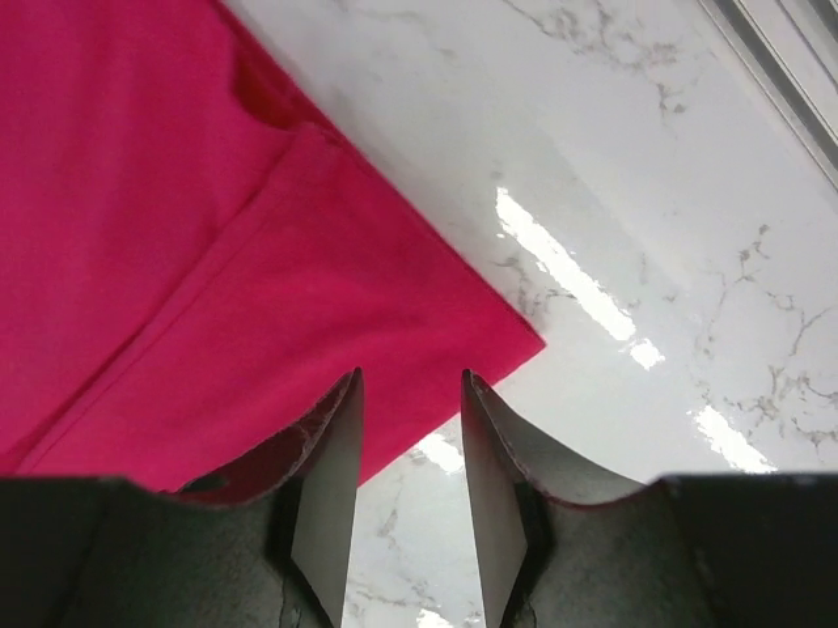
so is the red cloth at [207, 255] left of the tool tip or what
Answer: Yes
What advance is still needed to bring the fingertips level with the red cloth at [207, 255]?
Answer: ~5.3 cm
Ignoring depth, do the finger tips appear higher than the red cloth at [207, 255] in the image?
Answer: No
